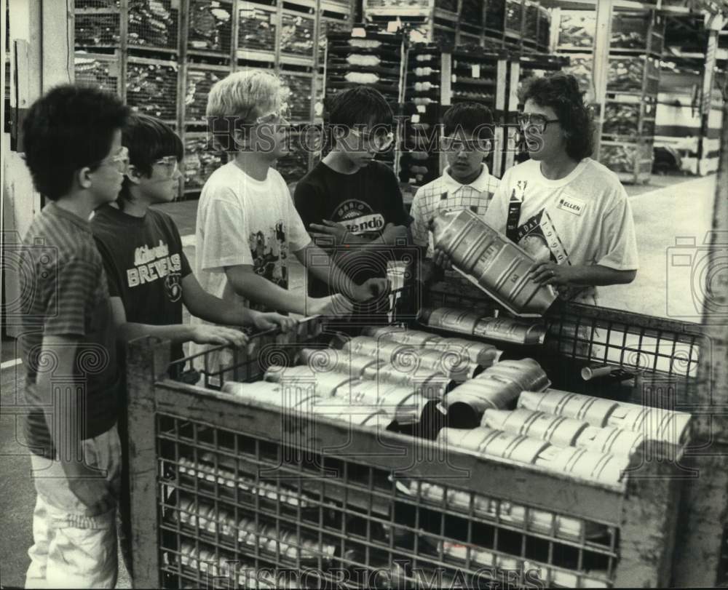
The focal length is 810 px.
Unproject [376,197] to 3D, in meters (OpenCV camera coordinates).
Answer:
(0.05, -0.38, 3.20)

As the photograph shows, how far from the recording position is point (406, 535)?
1410mm

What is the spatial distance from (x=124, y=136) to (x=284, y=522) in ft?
3.39

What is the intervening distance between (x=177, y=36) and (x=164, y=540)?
798 centimetres

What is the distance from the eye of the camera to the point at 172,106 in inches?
348

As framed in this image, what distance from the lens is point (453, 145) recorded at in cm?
358

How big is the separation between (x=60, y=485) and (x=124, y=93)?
7.07 metres

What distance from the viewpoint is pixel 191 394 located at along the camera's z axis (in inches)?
57.3

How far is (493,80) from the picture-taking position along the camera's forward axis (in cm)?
854

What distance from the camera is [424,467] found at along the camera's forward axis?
127cm

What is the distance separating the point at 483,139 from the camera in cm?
363

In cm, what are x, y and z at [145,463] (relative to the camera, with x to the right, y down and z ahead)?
(-41, 32, 153)

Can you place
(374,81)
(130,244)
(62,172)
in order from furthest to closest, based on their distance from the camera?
(374,81) → (130,244) → (62,172)

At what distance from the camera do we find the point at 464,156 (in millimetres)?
3564

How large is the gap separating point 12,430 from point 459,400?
9.59ft

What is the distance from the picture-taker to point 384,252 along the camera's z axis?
123 inches

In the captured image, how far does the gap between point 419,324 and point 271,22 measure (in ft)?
27.6

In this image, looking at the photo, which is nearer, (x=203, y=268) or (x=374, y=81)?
(x=203, y=268)

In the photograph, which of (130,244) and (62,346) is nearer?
(62,346)

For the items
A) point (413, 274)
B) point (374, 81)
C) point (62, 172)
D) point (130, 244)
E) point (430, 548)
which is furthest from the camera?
point (374, 81)

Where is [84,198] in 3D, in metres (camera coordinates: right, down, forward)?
(-0.58, -0.20, 1.68)

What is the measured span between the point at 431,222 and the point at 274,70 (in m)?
8.18

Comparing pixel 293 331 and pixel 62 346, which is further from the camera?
pixel 293 331
